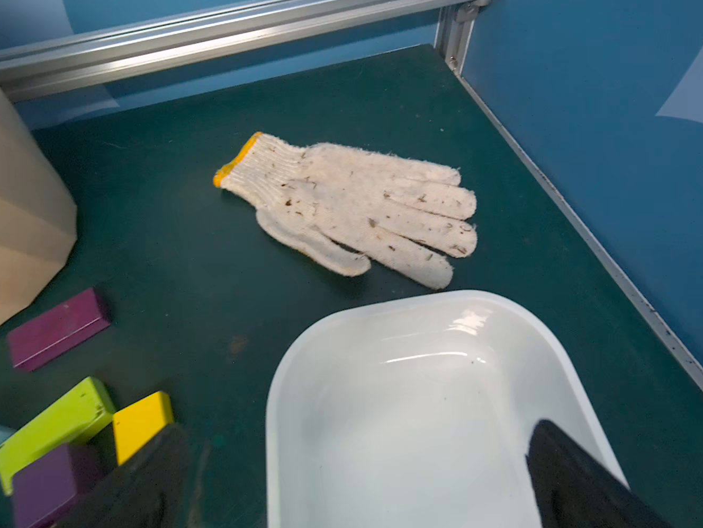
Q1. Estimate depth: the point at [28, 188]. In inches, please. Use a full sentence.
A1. From the viewpoint of this photo, the point at [28, 188] is 10.0 inches away.

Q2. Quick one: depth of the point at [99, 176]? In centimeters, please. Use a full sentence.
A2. The point at [99, 176] is at a depth of 35.1 centimeters.

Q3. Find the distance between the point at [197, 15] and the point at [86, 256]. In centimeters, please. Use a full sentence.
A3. The distance separating the point at [197, 15] and the point at [86, 256] is roughly 23.7 centimeters.

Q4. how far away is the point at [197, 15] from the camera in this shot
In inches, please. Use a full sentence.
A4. The z-distance from the camera to the point at [197, 15] is 13.3 inches.

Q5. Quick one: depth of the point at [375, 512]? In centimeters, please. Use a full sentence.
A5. From where the picture was taken, the point at [375, 512] is about 21.7 centimeters away.

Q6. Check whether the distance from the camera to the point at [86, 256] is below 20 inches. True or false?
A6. True.

